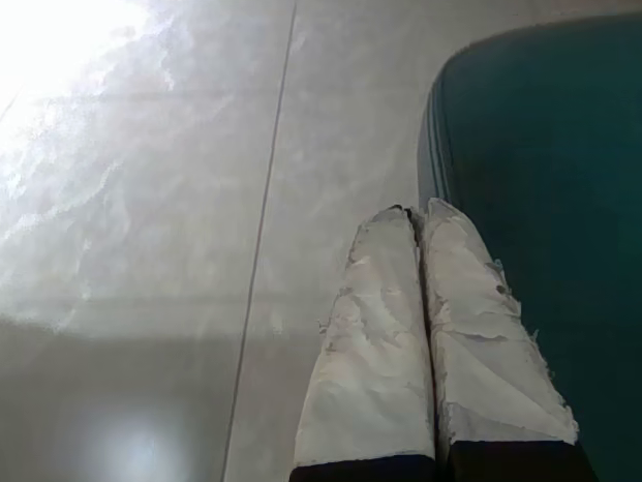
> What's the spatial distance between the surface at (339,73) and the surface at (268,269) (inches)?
23.1 in
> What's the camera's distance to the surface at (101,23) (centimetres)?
175.3 cm
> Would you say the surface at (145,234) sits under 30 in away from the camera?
No
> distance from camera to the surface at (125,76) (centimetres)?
154.6 cm
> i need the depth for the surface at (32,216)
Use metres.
1.204 m
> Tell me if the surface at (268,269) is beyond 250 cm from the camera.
No
